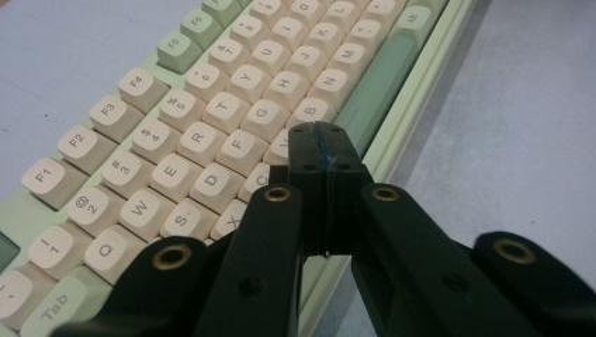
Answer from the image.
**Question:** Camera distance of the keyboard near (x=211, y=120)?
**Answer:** The scene depth at the keyboard near (x=211, y=120) is 139 mm.

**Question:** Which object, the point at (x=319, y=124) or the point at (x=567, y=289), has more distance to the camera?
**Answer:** For the point at (x=319, y=124) versus the point at (x=567, y=289), the deeper object is the point at (x=319, y=124).

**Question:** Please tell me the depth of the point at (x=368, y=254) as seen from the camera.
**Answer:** The point at (x=368, y=254) lies at roughly 79 mm from the camera.

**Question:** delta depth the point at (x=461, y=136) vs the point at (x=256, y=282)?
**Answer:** Taking the point at (x=256, y=282) as the reference, the point at (x=461, y=136) is farther away by 95 mm.

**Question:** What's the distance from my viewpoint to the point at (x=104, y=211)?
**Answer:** From the lens, the point at (x=104, y=211) is about 120 mm away.

